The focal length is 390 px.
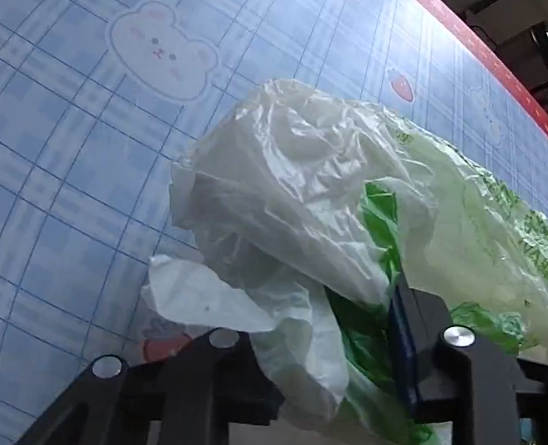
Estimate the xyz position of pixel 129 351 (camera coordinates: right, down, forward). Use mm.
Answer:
(-64, 57, 154)

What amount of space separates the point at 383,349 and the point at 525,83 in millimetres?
1224

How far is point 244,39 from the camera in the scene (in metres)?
0.215

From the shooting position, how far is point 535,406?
0.062 meters

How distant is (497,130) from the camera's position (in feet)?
1.149

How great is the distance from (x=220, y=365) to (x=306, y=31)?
0.232m

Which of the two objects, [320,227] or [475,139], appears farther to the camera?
[475,139]

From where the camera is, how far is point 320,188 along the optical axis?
99 mm

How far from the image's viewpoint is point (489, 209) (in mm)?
121

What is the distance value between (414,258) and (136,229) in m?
0.118

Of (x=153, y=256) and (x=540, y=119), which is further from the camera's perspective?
(x=540, y=119)

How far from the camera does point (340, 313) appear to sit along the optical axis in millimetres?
97

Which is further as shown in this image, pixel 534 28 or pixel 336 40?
pixel 534 28

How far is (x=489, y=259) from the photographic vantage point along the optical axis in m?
0.116

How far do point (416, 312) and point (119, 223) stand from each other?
0.129m

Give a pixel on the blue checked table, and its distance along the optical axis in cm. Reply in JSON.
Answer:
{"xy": [25, 82], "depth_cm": 14.8}

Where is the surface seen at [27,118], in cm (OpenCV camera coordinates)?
(-11.6, -4.2, 14.8)

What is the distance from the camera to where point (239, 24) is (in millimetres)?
216
